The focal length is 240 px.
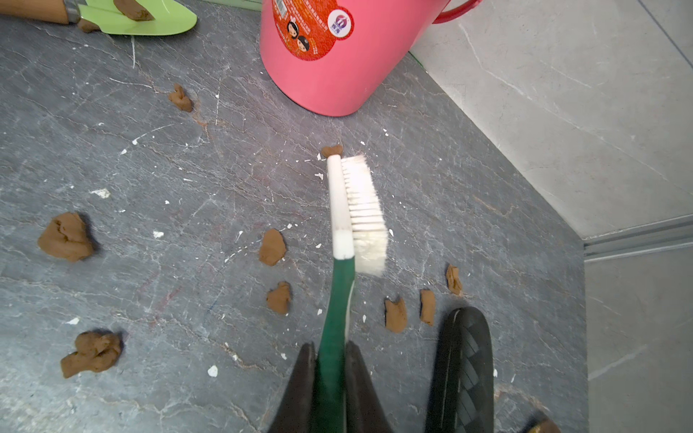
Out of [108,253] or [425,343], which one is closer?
[108,253]

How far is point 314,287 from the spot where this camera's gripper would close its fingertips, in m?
0.15

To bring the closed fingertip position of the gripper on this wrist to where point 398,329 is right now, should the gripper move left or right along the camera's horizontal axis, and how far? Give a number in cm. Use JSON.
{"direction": "right", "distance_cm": 6.9}

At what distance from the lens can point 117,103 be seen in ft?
0.73

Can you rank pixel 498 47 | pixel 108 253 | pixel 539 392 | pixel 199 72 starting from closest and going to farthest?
1. pixel 108 253
2. pixel 199 72
3. pixel 539 392
4. pixel 498 47

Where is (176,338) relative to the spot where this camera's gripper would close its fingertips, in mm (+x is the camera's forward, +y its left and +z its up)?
(90, 120, -36)

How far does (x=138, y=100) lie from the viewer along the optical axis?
23.0cm

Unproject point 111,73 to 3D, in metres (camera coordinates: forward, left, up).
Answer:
(0.228, 0.209, 0.126)

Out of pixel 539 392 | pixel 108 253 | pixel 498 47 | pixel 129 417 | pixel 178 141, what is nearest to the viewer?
pixel 129 417

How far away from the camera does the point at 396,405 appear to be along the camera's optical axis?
23.9 centimetres

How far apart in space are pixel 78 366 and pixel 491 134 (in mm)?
671

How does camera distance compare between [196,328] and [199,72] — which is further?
[199,72]

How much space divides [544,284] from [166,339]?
53.2 centimetres

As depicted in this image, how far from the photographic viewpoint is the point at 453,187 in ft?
1.29

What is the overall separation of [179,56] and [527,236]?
1.906ft

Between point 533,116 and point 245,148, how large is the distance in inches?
20.97

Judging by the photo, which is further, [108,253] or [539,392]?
[539,392]

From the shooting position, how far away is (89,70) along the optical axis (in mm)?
221

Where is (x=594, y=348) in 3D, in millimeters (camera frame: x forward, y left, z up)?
(447, -482, -227)

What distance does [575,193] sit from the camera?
508 millimetres

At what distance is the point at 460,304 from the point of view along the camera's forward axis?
1.040ft

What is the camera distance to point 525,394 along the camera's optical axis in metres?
0.31

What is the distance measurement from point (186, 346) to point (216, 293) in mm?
40

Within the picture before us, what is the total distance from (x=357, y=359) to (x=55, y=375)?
0.20 meters

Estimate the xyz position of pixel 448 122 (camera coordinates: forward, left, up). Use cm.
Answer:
(45.4, -21.4, 16.5)

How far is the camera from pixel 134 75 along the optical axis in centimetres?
23.7

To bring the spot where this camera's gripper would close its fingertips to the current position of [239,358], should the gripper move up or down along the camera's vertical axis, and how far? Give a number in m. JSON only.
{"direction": "down", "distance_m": 0.057}
